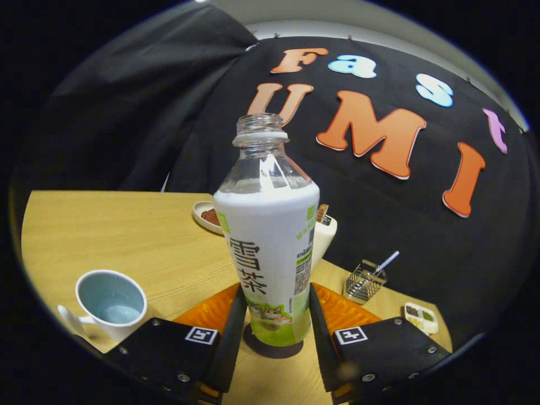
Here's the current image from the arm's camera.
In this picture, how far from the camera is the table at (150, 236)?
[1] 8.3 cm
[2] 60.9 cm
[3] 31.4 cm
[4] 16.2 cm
[3]
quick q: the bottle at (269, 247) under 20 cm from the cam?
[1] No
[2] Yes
[2]
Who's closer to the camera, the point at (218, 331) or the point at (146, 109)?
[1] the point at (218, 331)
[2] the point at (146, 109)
[1]
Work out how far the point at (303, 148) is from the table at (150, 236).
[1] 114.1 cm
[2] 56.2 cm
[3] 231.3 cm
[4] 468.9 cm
[2]
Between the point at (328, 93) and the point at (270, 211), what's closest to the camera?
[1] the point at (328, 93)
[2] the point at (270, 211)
[2]
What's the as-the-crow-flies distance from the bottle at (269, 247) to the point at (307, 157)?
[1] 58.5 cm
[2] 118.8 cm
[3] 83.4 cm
[1]
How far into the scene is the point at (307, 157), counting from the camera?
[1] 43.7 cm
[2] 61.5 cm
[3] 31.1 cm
[2]
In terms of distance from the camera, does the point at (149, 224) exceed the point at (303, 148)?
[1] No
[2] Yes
[1]
